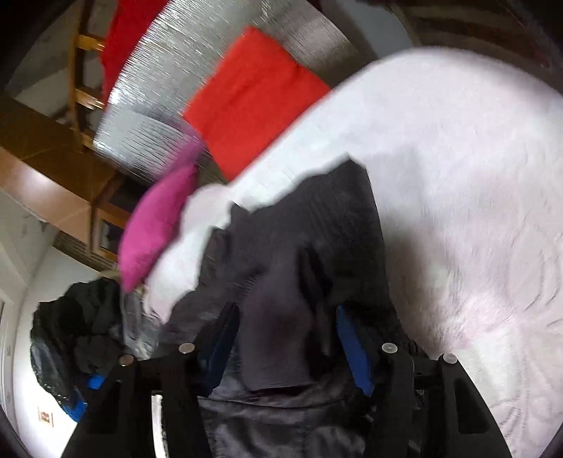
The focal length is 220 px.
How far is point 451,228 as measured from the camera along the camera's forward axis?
123 millimetres

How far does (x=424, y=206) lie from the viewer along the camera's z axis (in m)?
0.147

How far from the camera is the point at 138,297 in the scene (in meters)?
0.667

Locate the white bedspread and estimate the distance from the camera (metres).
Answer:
[457,176], 0.129 metres

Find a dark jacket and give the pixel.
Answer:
(299, 254)

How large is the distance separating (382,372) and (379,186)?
0.569 feet

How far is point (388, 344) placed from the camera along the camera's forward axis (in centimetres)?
7.4

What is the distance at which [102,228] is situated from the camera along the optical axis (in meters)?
0.752

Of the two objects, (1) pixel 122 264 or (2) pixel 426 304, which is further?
(1) pixel 122 264

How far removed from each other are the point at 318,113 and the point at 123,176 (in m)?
0.915

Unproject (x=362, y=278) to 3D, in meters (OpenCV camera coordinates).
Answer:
(0.045, 0.018, 0.119)

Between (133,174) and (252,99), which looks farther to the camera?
(133,174)

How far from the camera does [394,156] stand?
188 mm

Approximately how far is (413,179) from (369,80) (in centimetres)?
27.3

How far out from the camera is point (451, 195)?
0.426 ft

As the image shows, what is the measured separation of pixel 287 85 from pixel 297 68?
0.210ft

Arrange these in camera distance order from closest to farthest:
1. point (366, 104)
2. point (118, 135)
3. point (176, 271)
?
point (366, 104)
point (176, 271)
point (118, 135)

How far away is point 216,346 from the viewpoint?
0.265 feet

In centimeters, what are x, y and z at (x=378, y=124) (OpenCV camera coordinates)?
(11.9, -15.7, 22.6)
